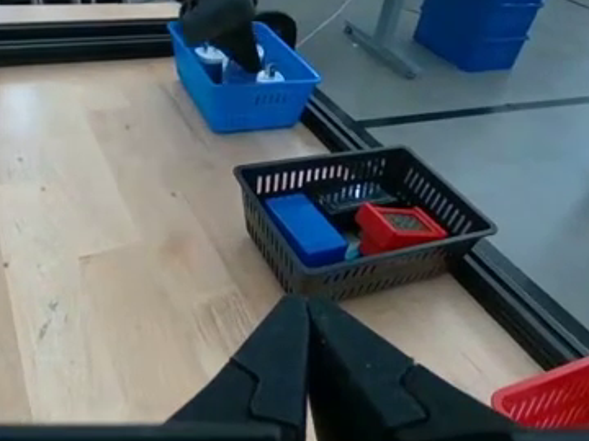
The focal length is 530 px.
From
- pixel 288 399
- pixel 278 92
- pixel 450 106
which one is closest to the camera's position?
pixel 288 399

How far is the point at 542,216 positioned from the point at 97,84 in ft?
6.381

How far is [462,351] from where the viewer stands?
0.358 metres

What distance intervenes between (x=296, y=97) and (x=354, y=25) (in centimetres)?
316.7

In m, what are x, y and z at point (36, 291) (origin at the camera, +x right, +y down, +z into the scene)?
(-0.164, 0.045, 0.325)

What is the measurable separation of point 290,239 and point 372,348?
0.936 ft

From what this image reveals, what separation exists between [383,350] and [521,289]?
1.116 feet

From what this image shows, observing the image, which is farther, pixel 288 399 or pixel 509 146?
pixel 509 146

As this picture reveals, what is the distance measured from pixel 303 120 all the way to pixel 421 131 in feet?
6.757

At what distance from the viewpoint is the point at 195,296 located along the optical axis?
13.71 inches

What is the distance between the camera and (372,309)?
0.371 meters

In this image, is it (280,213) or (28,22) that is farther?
(28,22)

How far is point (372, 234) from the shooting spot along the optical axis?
37.3 centimetres

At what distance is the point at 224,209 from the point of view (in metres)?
0.425

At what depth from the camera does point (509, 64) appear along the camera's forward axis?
3242 mm

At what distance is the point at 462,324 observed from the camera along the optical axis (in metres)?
0.378

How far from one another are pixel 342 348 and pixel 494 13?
10.587 ft

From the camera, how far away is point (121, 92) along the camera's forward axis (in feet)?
1.778

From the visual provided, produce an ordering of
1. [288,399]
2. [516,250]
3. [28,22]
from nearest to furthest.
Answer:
[288,399] → [28,22] → [516,250]

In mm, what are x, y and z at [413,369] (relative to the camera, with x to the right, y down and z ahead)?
(16, 20, 74)

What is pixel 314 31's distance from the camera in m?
3.248

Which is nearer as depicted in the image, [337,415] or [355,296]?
[337,415]

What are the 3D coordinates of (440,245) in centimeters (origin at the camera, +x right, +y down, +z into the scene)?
(9.6, 1.7, 36.3)
